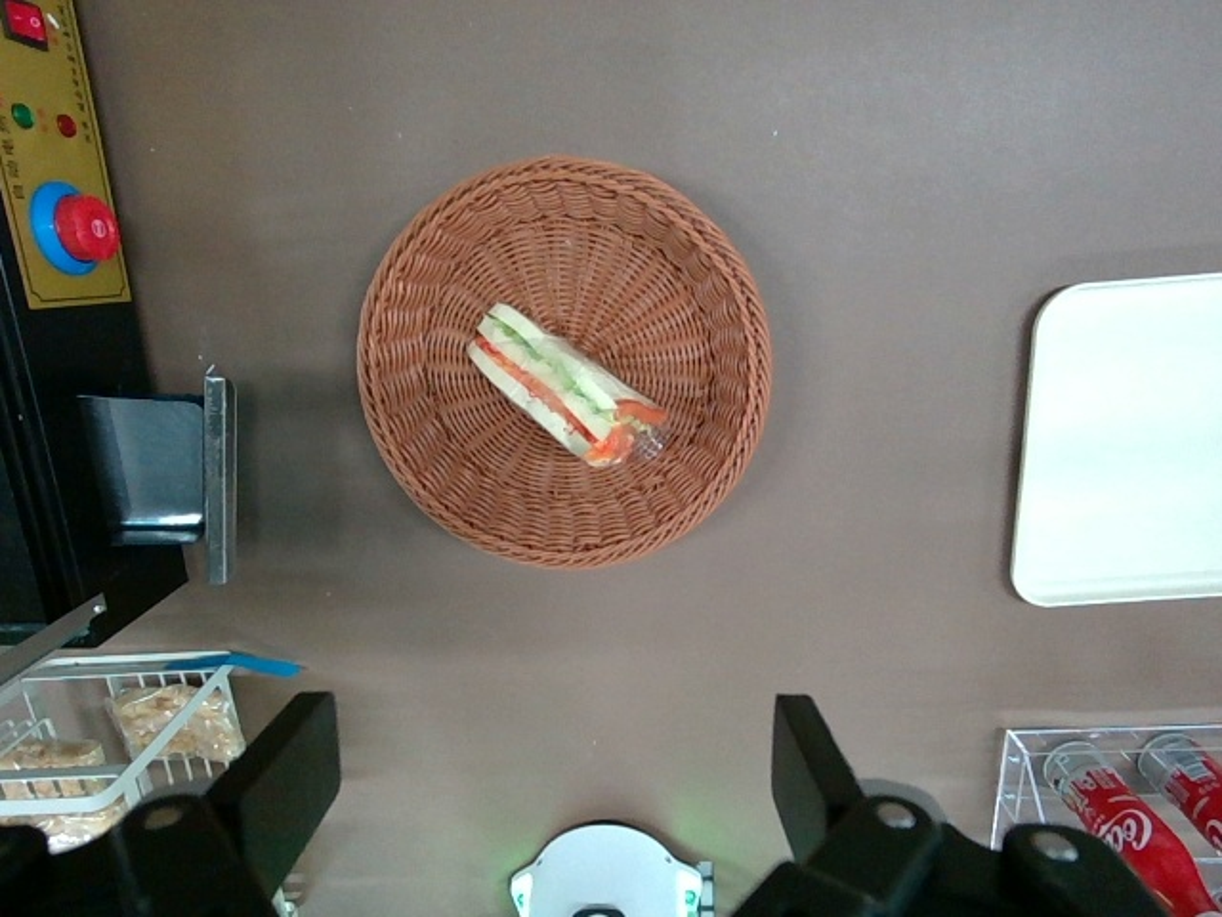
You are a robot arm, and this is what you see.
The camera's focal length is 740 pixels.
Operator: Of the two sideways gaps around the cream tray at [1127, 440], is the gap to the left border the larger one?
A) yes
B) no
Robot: A
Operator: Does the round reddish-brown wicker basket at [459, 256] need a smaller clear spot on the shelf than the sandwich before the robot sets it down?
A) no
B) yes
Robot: A
